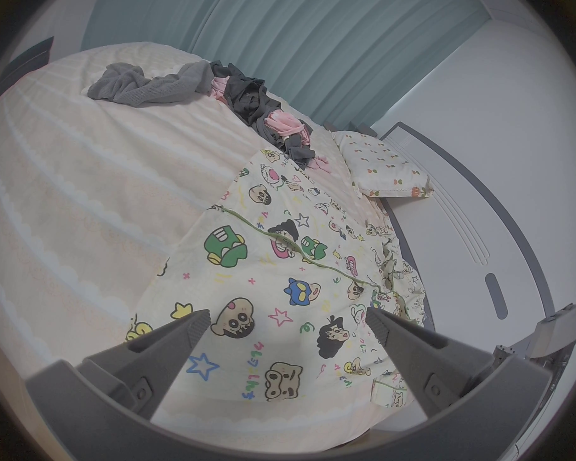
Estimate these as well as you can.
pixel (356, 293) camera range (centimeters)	28
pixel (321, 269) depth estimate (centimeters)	25
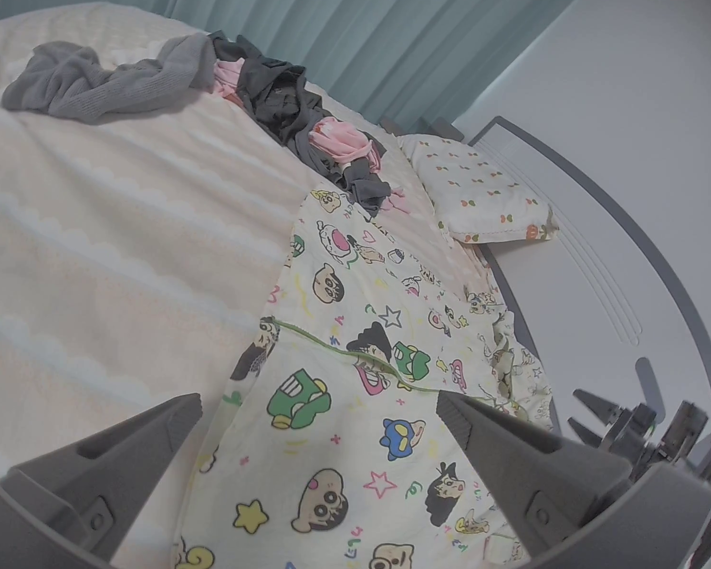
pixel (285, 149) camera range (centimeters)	37
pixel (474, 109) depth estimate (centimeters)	118
